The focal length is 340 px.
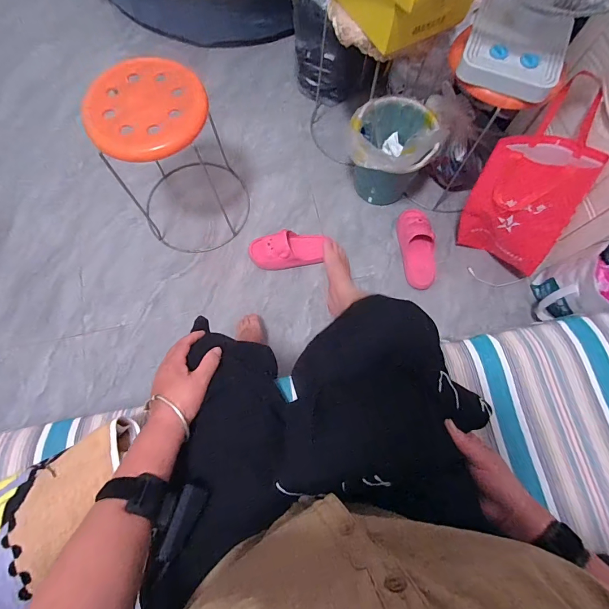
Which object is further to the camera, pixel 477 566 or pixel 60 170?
pixel 60 170

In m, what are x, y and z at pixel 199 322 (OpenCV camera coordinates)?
(-0.188, 0.032, 0.615)

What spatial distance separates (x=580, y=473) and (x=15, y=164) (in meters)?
1.893

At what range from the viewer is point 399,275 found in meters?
1.107

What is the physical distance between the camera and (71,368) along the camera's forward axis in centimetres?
103.0

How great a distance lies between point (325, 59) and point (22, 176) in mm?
1207

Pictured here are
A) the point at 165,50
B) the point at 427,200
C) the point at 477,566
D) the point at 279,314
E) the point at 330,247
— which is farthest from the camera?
the point at 165,50

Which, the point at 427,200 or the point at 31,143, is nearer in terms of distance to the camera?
the point at 427,200

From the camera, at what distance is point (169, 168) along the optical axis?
1.187 meters

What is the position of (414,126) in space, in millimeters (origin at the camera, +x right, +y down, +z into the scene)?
(345, -560, 1079)

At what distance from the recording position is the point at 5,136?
1.413 meters

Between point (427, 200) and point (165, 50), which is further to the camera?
point (165, 50)

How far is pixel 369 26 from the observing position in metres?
0.855

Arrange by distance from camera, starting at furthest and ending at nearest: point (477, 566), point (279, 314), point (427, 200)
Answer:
1. point (427, 200)
2. point (279, 314)
3. point (477, 566)

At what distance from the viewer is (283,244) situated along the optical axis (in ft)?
3.516

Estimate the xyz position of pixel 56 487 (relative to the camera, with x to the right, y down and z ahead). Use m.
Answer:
(-0.287, 0.212, 0.398)

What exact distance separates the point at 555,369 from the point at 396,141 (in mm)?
869

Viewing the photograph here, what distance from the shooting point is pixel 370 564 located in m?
0.239

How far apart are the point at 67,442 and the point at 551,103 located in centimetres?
134.8

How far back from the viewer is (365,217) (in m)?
1.208

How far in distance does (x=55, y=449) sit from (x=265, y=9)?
5.348 feet

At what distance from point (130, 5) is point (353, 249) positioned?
4.920 feet

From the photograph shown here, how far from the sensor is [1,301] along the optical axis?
109.8cm
